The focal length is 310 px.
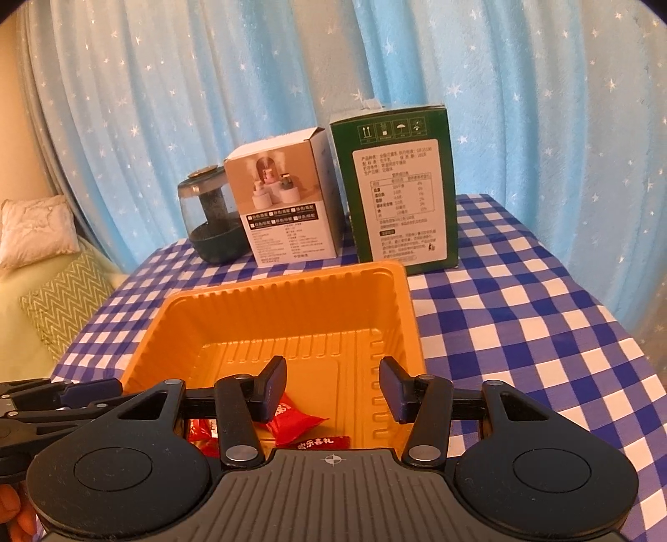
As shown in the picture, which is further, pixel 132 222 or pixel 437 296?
pixel 132 222

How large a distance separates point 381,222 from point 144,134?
0.859 metres

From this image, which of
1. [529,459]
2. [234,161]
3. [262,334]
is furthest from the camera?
[234,161]

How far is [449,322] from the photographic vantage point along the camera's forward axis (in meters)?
0.310

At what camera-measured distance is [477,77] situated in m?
0.439

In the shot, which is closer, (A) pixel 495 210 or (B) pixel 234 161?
(B) pixel 234 161

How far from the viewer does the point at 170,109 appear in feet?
2.270

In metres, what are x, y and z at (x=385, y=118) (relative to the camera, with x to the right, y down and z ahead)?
(0.054, -0.175, 0.285)

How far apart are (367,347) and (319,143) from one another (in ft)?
0.965

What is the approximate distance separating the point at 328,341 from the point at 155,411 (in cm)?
25.8

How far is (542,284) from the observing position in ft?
1.028

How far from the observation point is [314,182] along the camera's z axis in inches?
16.19

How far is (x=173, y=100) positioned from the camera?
67.3 cm

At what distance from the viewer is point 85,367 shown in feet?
1.209

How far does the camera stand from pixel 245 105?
63.3 cm

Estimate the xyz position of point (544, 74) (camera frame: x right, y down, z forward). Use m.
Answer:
(0.422, -0.427, 0.402)

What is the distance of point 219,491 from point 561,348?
316 millimetres

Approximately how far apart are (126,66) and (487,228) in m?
1.064

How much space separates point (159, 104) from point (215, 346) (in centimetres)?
78.0

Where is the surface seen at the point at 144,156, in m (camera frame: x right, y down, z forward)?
(-0.601, -0.422, 0.800)

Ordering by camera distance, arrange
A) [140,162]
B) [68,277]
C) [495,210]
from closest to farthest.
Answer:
1. [495,210]
2. [140,162]
3. [68,277]

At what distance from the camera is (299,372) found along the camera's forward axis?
11.83 inches

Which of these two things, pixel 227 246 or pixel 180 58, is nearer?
pixel 227 246
